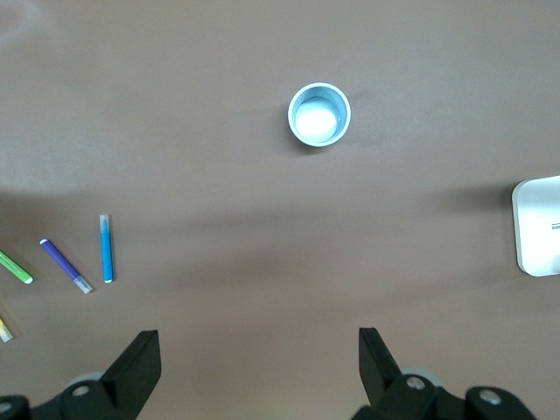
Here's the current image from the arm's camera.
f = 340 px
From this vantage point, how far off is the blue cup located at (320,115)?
The depth is 57.6 centimetres.
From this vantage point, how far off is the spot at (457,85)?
The depth is 55.6 centimetres.
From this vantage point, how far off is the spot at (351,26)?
The depth is 55.3 centimetres.
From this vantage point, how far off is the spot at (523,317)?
The depth is 60.8 centimetres.
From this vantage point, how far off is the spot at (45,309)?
The depth is 67.7 centimetres.
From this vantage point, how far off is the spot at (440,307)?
The depth is 61.7 centimetres.
